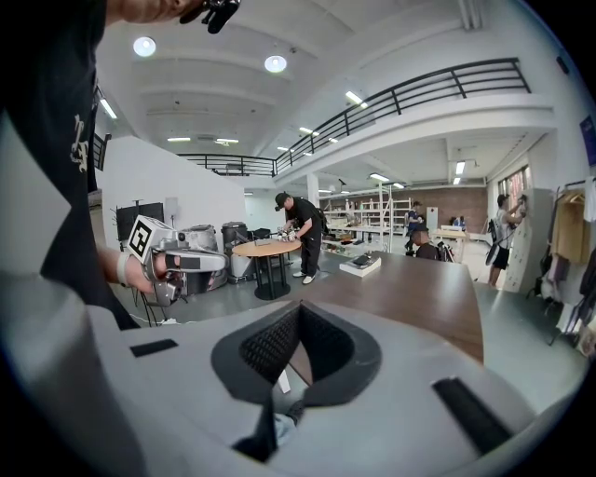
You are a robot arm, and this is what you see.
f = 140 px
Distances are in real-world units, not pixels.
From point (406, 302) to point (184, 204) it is 164 inches.
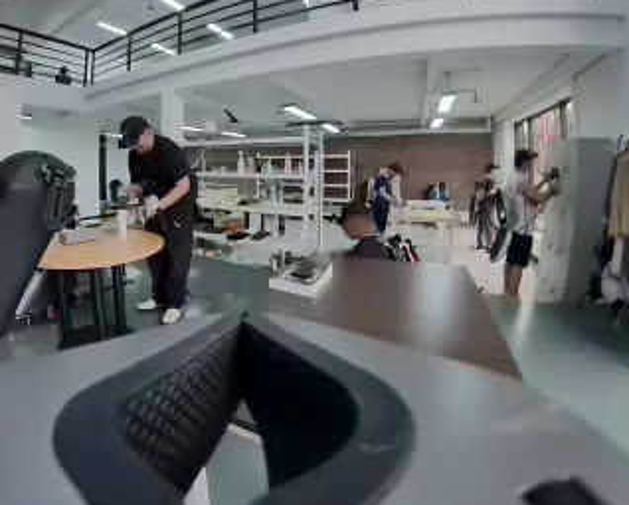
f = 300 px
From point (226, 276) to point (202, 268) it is 18 inches.
